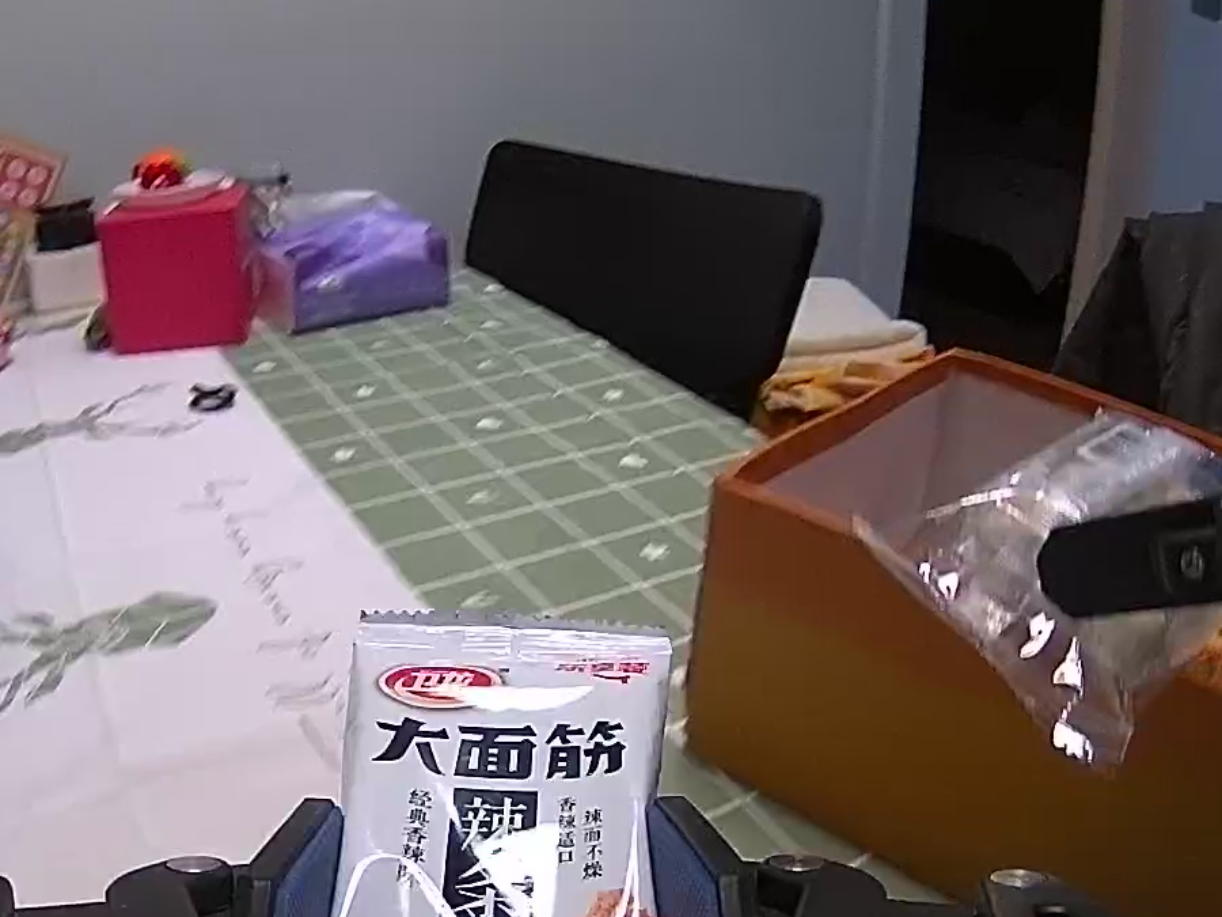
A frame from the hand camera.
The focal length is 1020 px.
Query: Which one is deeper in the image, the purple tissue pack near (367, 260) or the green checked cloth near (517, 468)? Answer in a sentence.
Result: Comparing the green checked cloth near (517, 468) with the purple tissue pack near (367, 260), the object at greater depth is the purple tissue pack.
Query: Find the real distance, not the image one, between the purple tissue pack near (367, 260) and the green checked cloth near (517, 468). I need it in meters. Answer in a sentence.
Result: Measured in 3D, the distance from the purple tissue pack near (367, 260) to the green checked cloth near (517, 468) is 0.33 meters.
